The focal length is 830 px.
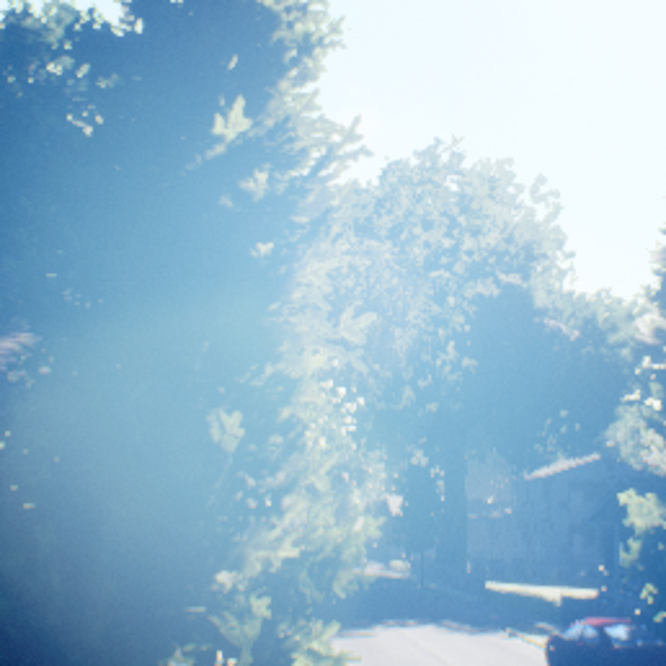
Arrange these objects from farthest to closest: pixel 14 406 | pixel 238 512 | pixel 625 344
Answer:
pixel 625 344, pixel 238 512, pixel 14 406

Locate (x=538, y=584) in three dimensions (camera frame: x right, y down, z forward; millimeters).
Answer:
(15663, 18189, 63770)

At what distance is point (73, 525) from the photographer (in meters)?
12.5

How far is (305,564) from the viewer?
13142mm

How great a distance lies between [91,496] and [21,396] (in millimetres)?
1687

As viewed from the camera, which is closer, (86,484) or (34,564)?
(34,564)

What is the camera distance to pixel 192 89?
1326cm

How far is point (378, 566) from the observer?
7688 cm

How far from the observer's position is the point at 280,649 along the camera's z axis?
1201 cm

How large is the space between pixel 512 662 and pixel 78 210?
20691mm

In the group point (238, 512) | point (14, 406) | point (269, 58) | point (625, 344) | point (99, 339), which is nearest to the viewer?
point (14, 406)

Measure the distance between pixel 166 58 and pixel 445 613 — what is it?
3318 centimetres

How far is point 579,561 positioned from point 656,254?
4970cm

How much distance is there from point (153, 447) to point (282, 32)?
7023 mm

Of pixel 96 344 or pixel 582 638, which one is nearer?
pixel 96 344

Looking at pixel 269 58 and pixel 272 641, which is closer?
pixel 272 641

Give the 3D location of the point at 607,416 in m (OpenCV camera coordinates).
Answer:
(19.50, 5.62, 57.58)

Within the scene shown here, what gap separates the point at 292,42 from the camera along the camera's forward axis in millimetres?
14933

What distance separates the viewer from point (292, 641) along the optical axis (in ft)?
39.2

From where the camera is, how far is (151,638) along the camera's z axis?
11.7 m

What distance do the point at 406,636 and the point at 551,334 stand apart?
29.8 metres

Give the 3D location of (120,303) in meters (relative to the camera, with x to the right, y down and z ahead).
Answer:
(-3.11, -0.56, 13.05)

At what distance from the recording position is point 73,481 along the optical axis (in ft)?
40.3
